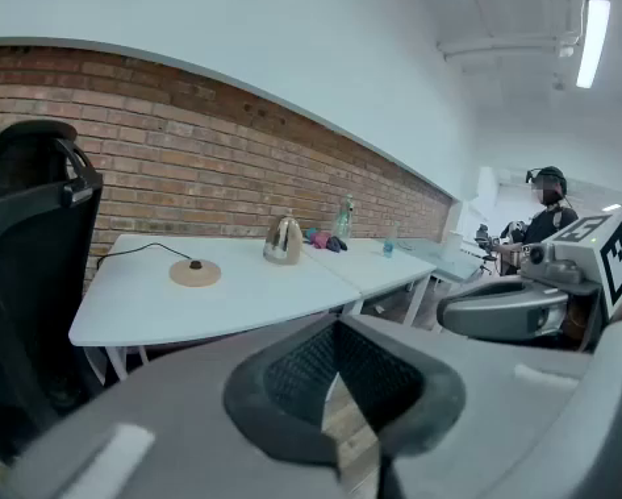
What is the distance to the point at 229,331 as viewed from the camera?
1.483 feet

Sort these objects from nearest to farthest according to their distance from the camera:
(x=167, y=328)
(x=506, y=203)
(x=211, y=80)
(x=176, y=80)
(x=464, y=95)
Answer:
(x=167, y=328)
(x=176, y=80)
(x=211, y=80)
(x=464, y=95)
(x=506, y=203)

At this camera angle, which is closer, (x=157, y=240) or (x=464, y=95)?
(x=157, y=240)

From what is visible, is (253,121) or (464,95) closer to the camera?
(253,121)

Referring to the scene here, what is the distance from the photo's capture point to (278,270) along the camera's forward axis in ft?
2.557

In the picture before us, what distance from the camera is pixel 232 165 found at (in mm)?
858

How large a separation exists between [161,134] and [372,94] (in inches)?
46.87

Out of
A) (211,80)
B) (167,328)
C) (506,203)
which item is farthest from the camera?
(506,203)

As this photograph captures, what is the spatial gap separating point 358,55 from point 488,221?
651.8cm

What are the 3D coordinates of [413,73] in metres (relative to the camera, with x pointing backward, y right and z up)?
(-1.101, 0.820, 1.439)

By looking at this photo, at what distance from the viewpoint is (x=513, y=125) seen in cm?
190.2

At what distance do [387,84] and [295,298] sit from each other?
4.723 feet

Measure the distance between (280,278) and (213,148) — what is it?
2.103 ft

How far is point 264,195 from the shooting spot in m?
1.011

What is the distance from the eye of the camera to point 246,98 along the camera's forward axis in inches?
29.73

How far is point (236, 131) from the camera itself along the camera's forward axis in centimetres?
80.1

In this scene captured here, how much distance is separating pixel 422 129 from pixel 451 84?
42.45 inches

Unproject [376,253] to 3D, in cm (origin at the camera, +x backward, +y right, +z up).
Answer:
(-123.6, 42.0, -3.2)

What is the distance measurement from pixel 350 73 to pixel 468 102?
107.81 inches

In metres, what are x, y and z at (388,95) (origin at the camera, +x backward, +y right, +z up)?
(-1.050, 0.521, 1.061)

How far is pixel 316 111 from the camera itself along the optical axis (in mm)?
832

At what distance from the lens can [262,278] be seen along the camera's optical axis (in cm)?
69.6

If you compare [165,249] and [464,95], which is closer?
[165,249]
